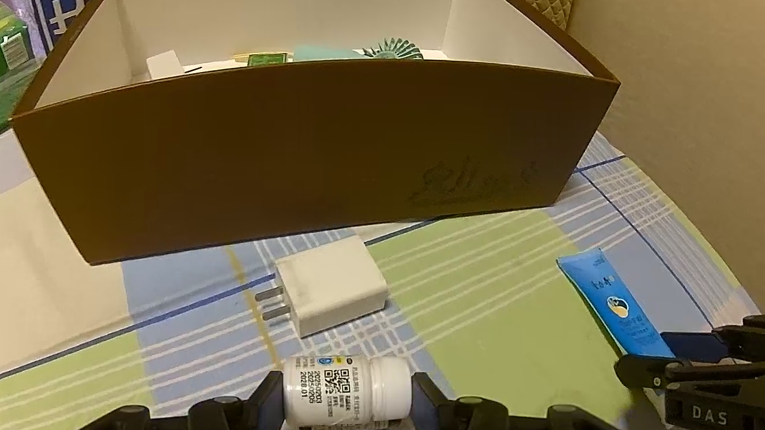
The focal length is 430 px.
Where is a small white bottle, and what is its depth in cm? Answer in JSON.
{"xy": [338, 389], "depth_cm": 14.4}
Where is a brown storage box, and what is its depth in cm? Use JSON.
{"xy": [223, 155], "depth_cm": 20.2}
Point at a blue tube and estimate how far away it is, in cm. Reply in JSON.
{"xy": [588, 270], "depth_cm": 26.5}
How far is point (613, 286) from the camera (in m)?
0.256
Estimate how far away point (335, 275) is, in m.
0.225
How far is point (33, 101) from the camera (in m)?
0.163
